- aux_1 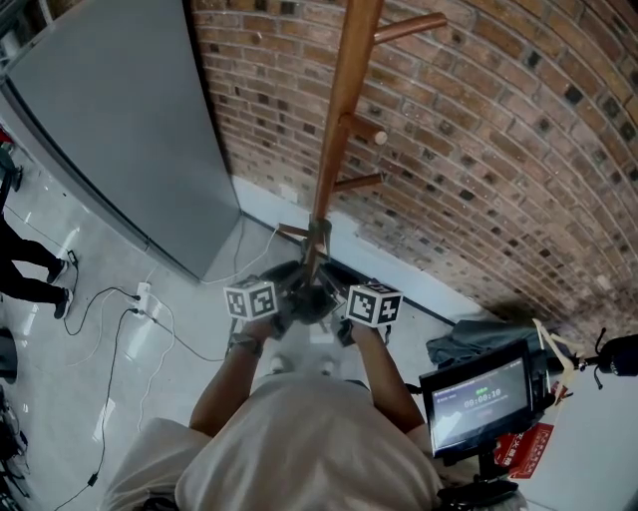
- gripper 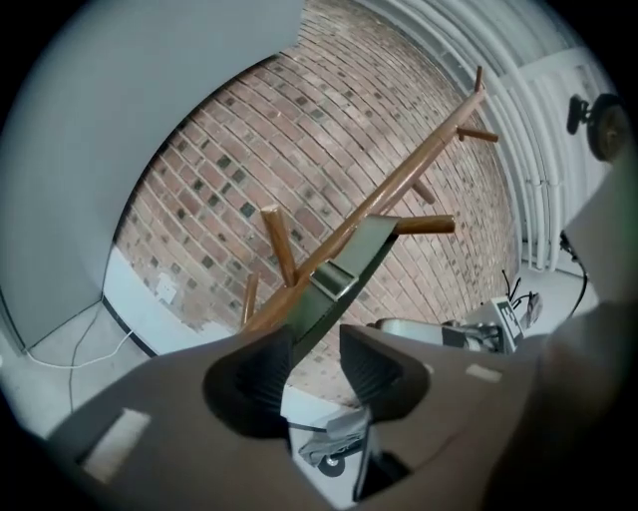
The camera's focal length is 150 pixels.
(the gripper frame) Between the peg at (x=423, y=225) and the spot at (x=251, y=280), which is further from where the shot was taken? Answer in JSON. {"result": "spot at (x=251, y=280)"}
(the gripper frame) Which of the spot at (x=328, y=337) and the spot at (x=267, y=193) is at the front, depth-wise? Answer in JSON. {"result": "spot at (x=267, y=193)"}
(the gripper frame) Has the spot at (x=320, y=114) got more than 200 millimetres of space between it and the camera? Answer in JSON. {"result": true}
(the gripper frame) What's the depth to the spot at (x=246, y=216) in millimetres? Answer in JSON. {"result_mm": 456}
